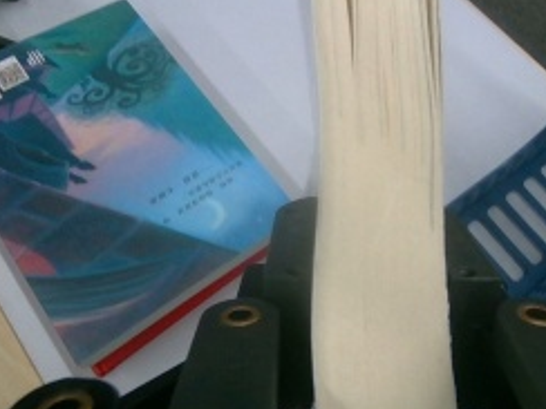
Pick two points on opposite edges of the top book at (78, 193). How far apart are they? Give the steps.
Physical span ~ 16.7 cm
Endpoints: (0, 238), (220, 112)
Apparent span = sqrt((220 - 0)**2 + (238 - 112)**2) = 254 px
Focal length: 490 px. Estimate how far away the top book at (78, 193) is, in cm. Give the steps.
Distance from the camera = focal length * physical span / apparent span = 490 * 16.7 / 254 = 32.2 cm
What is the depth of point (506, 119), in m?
0.45
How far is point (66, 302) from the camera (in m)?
0.30
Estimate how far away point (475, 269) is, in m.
0.08
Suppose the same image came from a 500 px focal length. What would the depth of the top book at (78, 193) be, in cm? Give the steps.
Distance from the camera = focal length * physical span / apparent span = 500 * 16.7 / 254 = 32.9 cm
